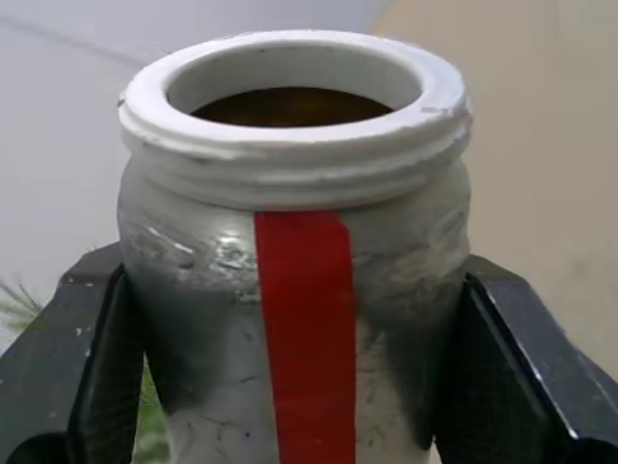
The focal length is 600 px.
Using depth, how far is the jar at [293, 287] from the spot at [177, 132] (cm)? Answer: roughly 2.1 centimeters
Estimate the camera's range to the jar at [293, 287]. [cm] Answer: roughly 6.4 centimeters
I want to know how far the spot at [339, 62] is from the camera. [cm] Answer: roughly 8.1 centimeters
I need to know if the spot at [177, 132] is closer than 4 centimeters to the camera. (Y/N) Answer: N
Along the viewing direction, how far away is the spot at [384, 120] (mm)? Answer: roughly 65 millimeters
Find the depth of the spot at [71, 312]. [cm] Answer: roughly 7.1 centimeters
